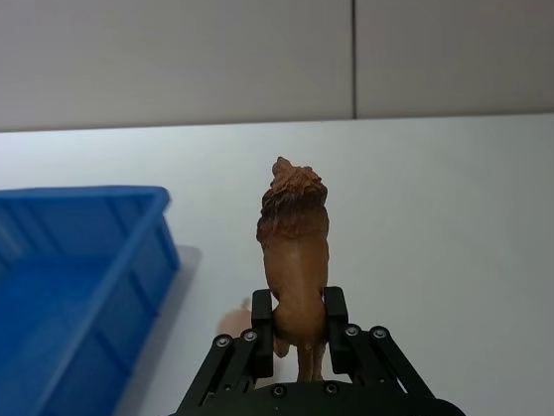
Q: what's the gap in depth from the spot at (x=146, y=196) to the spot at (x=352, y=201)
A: 7.3 centimeters
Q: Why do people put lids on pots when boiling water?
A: To trap heat so it boils faster
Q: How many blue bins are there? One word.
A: One
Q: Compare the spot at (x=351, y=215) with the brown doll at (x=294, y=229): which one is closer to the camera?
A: the brown doll at (x=294, y=229)
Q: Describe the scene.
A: A black gripper holds a brown toy lion, seen from behind, above a white surface. A blue plastic bin sits on the left, and a pale pink object is partly hidden behind the gripper. A plain light grey wall or panel with a dark vertical seam is in the background.
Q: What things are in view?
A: A toy lion, a black gripper, a blue bin, a partly hidden pale pink object, a white table and a grey wall.
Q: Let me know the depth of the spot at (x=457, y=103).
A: 47.8 centimeters
